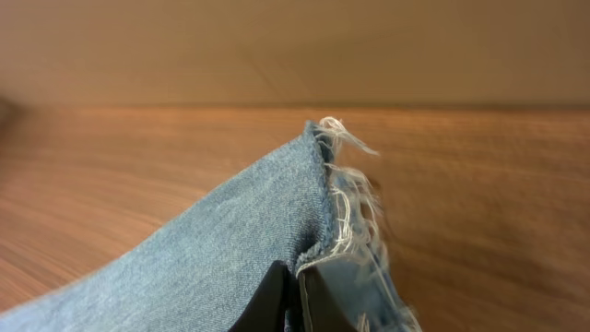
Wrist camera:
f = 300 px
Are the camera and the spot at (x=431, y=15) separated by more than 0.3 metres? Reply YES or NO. NO.
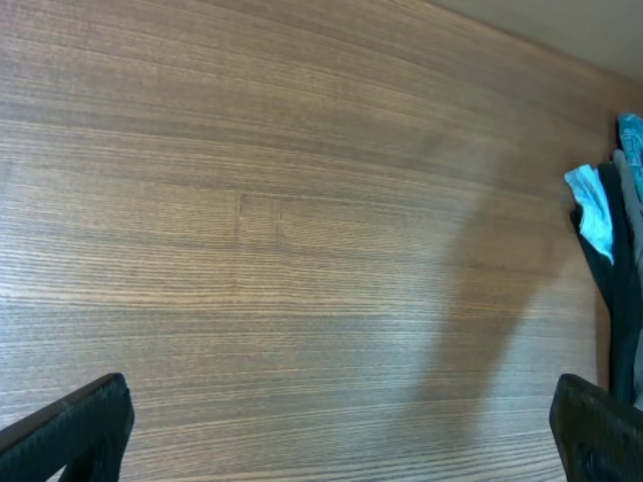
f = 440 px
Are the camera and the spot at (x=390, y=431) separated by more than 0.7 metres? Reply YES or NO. NO.
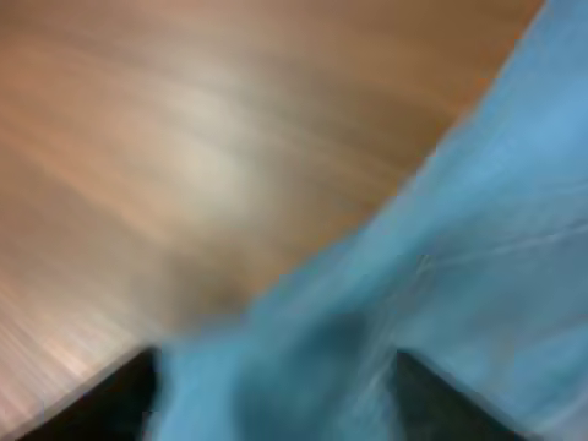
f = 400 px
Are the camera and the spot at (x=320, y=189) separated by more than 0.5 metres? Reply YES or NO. NO.
